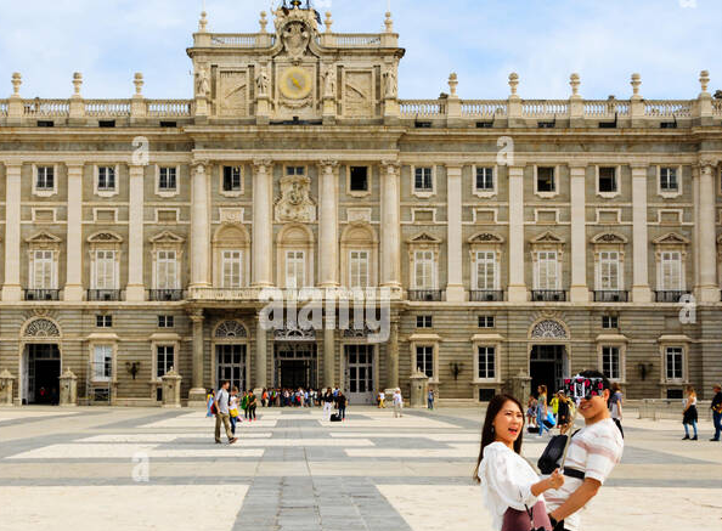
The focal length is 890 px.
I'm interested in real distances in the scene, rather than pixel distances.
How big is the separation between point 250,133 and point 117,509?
4154 cm

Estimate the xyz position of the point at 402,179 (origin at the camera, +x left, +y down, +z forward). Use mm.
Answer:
(-2351, -4833, 52127)

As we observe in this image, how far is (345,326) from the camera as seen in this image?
49503mm

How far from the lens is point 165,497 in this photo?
38.0 feet

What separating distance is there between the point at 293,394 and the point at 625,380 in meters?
18.8

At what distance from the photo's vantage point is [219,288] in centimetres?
5029

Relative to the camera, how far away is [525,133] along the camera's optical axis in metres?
52.4

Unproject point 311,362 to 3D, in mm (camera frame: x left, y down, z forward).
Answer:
(2785, 5489, 49814)

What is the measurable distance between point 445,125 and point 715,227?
53.4 feet

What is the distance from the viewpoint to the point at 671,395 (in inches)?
1980

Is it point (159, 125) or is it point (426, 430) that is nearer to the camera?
point (426, 430)

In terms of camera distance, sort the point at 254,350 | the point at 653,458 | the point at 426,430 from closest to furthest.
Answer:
the point at 653,458
the point at 426,430
the point at 254,350

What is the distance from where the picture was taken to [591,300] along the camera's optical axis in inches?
2021

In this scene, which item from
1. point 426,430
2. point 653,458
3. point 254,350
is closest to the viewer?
point 653,458

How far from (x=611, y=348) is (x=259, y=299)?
2002 centimetres

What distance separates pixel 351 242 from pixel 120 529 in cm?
4224

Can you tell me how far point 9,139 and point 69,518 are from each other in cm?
4563

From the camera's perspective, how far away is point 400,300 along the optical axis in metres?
49.8

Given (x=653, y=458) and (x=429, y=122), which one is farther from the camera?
(x=429, y=122)

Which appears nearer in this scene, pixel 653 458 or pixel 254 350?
pixel 653 458

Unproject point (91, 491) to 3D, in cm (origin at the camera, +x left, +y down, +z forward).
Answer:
(380, 318, 1219)

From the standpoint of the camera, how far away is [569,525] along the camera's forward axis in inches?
189

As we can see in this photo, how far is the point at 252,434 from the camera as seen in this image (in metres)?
25.7
